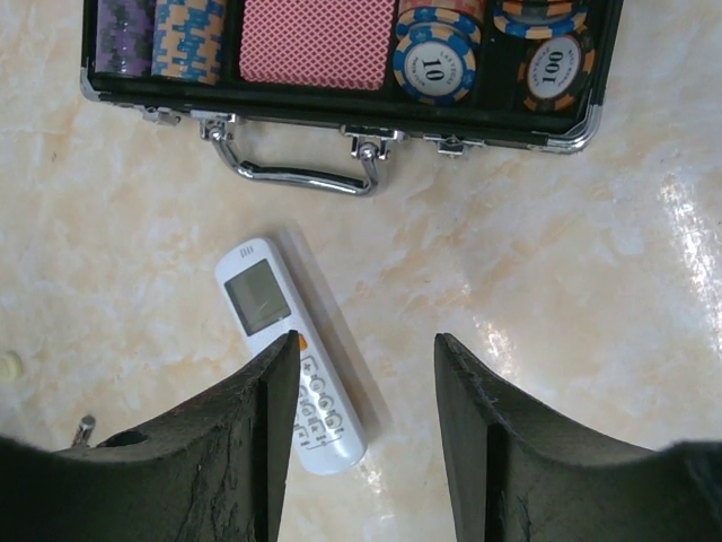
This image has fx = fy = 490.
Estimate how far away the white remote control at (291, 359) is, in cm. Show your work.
True size ≈ 14.5 cm
Opposite edges: (239, 245), (343, 470)
Size in pixels = √((343 - 239)² + (470 - 245)²) = 248 px
Depth = focal length × true size / size in pixels = 490 × 14.5 / 248 = 28.6 cm
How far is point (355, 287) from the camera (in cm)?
28.9
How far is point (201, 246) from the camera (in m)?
0.326
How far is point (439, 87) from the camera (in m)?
0.233
